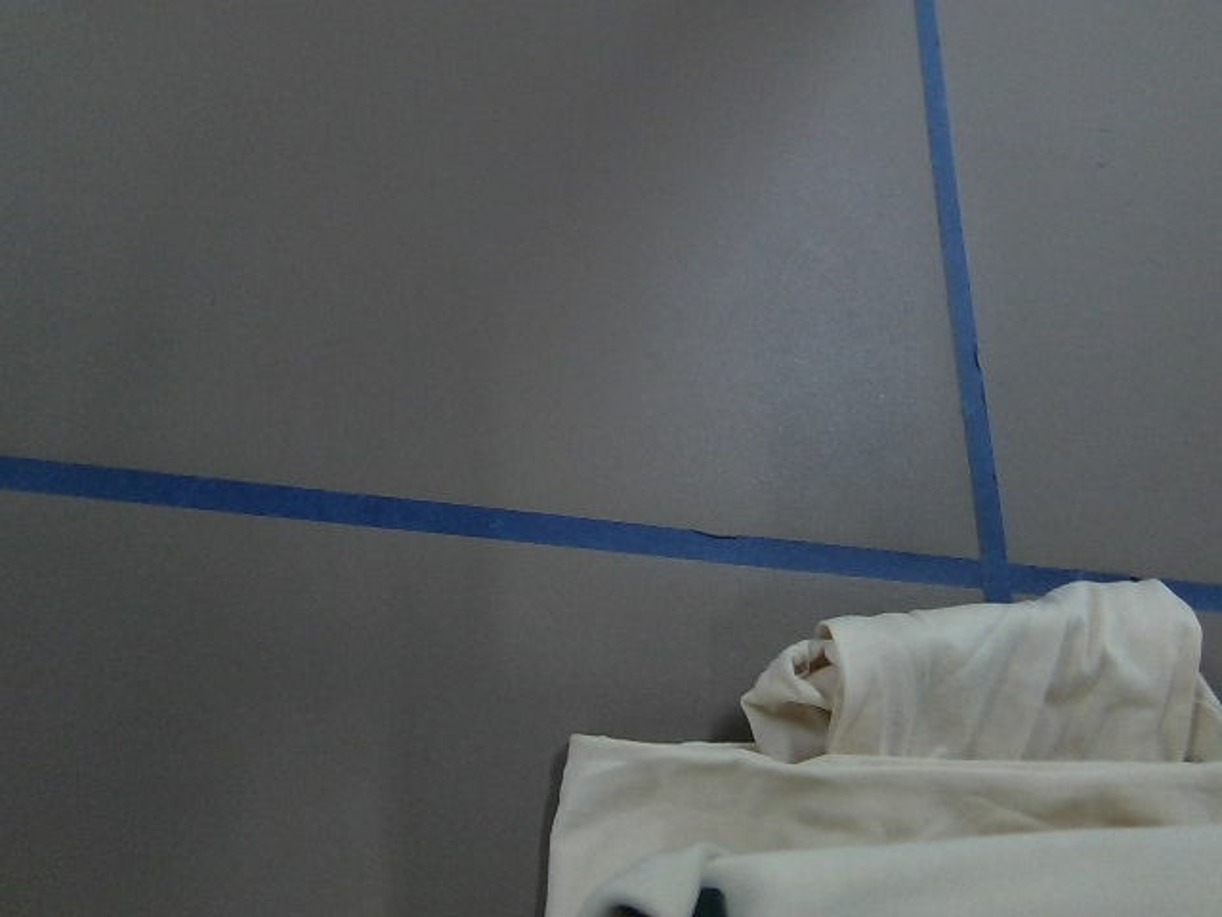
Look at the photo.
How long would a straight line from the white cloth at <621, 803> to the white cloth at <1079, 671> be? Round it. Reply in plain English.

The vector from the white cloth at <621, 803> to the white cloth at <1079, 671> has a length of 14 centimeters.

